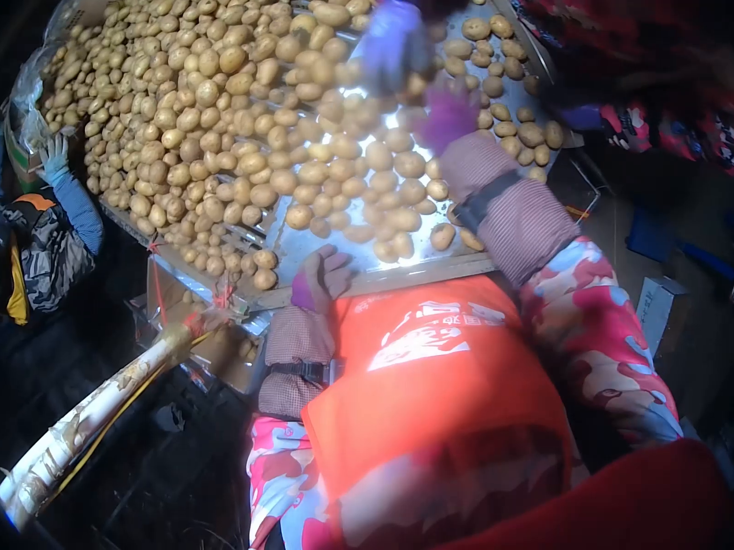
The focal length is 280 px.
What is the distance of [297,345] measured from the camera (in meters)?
0.404

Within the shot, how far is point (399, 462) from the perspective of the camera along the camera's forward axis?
132mm

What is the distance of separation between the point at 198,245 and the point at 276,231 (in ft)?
0.637

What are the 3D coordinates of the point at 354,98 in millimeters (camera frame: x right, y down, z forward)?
(-22, -300, 412)

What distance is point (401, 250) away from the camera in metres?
0.500

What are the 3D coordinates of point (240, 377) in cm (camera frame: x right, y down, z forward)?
(-38.3, 30.8, 75.1)

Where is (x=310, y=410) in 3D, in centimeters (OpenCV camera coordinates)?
(-4.8, 11.6, 21.9)

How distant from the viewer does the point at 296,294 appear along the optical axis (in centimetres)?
46.6

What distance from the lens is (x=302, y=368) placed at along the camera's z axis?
400 millimetres

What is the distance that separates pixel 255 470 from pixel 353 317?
313 mm

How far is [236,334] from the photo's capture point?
2.489ft

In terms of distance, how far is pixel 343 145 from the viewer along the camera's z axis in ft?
1.501

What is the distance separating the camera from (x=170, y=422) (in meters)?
1.756

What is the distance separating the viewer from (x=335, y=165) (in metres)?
0.463
